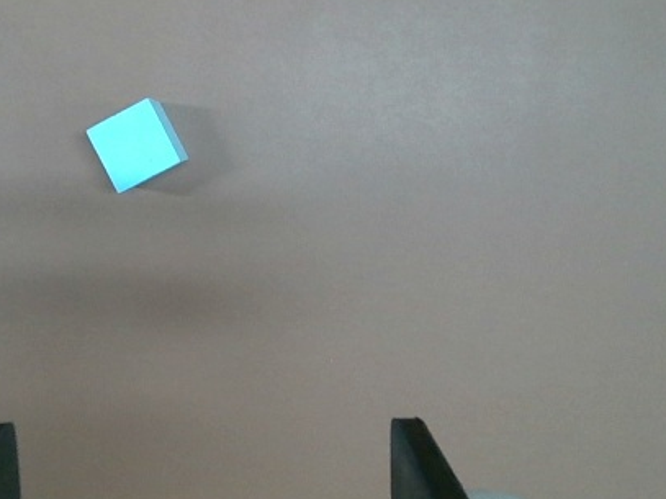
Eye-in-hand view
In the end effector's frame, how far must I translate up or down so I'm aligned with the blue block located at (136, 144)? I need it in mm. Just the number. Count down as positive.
-61
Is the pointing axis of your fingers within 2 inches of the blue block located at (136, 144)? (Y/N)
N
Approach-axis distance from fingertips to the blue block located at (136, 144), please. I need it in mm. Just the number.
366
